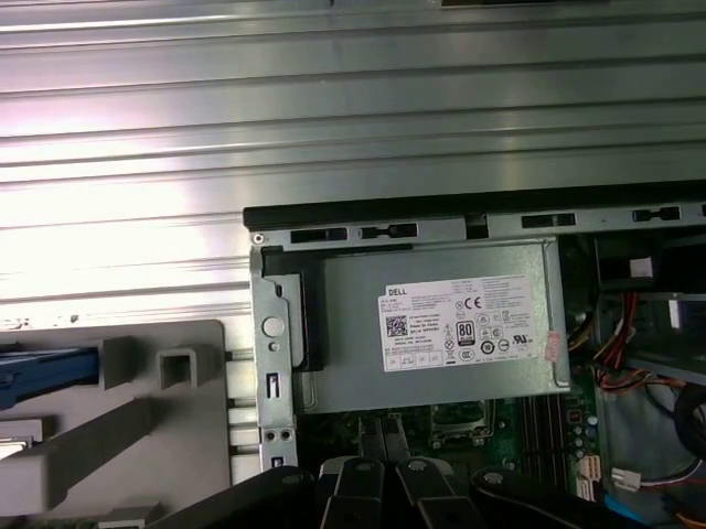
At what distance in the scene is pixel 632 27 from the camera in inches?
15.52

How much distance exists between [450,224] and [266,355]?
10.6cm

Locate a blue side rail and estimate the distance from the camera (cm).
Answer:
(44, 367), 27.1 cm

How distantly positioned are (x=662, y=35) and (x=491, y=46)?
158 millimetres

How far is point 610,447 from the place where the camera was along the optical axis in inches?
14.43

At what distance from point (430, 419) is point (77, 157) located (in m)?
0.373

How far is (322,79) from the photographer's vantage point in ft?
1.263

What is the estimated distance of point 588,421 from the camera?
34.8 centimetres

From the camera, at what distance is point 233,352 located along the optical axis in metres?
0.370

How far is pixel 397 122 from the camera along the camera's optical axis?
38.4 centimetres

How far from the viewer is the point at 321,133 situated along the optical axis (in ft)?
1.255

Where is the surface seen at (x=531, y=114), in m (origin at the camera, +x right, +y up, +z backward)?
(0.159, 0.140, -0.388)

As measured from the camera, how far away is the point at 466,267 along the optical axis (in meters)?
0.218

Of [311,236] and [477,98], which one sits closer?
[311,236]

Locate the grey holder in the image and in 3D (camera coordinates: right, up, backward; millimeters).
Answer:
(122, 442), at (-167, -125, -313)

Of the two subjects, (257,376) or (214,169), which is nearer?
(257,376)

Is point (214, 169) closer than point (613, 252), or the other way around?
point (613, 252)

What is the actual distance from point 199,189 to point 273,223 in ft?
0.664

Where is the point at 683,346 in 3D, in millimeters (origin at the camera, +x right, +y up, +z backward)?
(272, -63, -355)
